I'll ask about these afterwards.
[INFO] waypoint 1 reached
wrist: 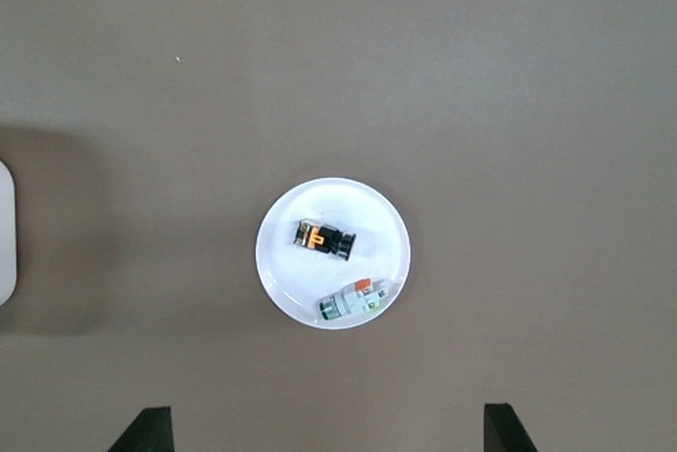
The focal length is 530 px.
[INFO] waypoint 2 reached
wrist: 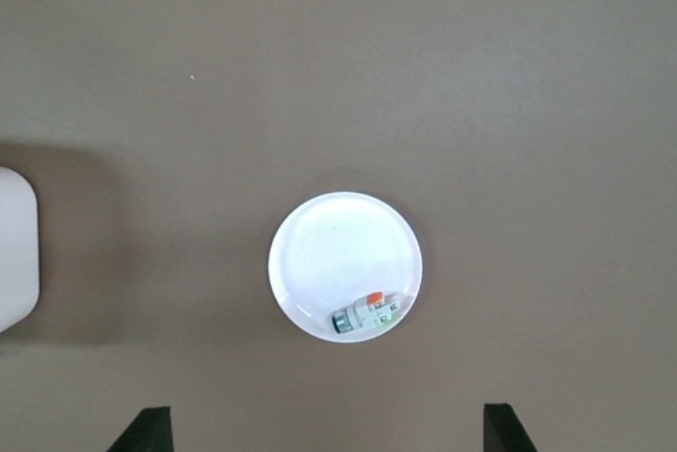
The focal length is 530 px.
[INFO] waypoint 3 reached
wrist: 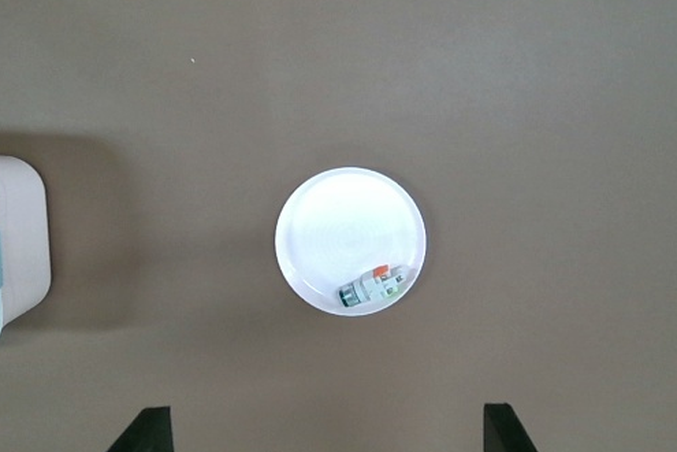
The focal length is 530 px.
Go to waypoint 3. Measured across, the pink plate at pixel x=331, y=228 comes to 19 centimetres.
